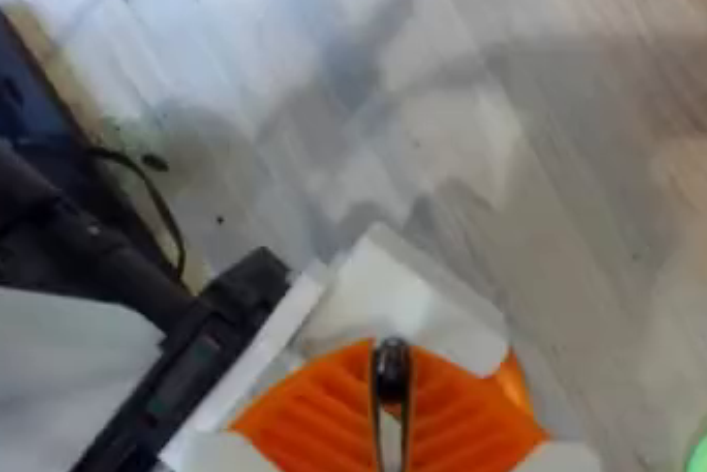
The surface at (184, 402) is 19.0 cm above the table.
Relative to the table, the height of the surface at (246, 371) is 18.5 cm.
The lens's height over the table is 37.5 cm.
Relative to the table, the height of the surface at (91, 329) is 20.5 cm.
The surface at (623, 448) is 0.0 cm above the table.
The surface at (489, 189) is 0.0 cm above the table.
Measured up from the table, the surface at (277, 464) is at 28.5 cm.
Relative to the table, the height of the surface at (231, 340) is 18.6 cm.
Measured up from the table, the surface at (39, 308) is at 21.6 cm.
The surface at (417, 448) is 27.6 cm above the table.
